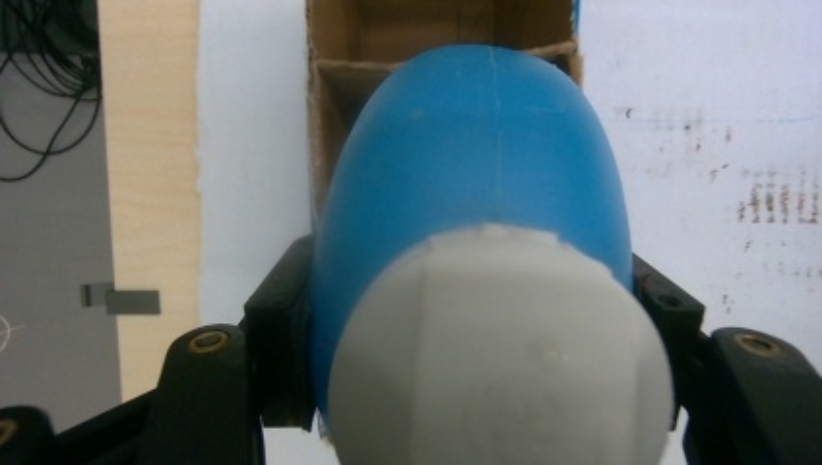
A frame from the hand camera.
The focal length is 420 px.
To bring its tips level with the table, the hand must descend 0.218 m.
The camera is 0.330 m above the table.
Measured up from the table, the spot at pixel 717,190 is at 0.000 m.
